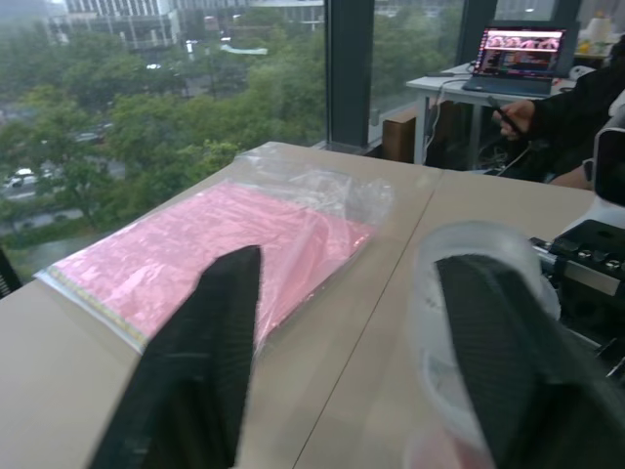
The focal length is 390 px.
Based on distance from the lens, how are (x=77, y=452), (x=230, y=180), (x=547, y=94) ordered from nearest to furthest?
(x=77, y=452)
(x=230, y=180)
(x=547, y=94)

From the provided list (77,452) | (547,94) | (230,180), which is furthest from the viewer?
(547,94)

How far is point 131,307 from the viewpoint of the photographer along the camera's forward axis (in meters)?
0.380

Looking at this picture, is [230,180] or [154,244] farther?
[230,180]

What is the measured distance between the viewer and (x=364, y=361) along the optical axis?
332 millimetres

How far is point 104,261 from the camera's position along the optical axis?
0.441 metres

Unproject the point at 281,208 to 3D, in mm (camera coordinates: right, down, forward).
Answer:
(-39, -36, 509)

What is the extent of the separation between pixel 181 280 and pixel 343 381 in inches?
7.94

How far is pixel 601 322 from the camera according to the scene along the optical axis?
15.1 centimetres

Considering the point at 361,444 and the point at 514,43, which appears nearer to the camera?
the point at 361,444

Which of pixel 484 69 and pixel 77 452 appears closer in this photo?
pixel 77 452

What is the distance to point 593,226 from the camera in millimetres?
161

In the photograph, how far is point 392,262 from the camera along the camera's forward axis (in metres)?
0.443

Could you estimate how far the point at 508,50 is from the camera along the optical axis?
1.014m

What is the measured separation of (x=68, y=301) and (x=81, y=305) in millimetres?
24

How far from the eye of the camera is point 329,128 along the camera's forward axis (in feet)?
4.113

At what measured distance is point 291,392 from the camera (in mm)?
309

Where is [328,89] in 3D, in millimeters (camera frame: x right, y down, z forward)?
(53, -453, 1191)

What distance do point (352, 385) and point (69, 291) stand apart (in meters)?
0.308

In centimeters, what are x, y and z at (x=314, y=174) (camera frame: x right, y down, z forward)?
(0.5, -8.4, 53.1)

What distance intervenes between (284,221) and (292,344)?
0.180m

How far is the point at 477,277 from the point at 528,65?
1168 mm

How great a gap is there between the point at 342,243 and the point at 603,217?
0.983ft
